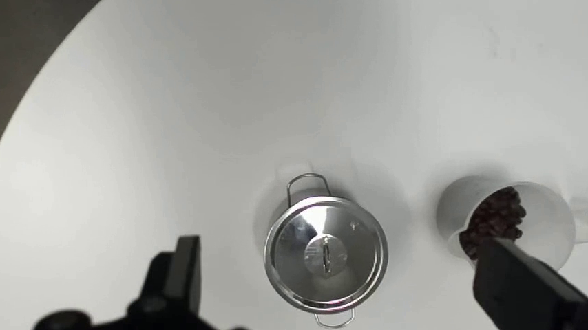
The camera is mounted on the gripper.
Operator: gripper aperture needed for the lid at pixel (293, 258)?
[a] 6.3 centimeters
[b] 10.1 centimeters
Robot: b
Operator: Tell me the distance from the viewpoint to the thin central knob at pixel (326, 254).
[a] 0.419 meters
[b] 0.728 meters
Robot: a
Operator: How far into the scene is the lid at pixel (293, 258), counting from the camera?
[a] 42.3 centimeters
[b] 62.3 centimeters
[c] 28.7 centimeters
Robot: a
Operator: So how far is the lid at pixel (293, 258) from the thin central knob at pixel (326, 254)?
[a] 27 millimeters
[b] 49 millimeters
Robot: a
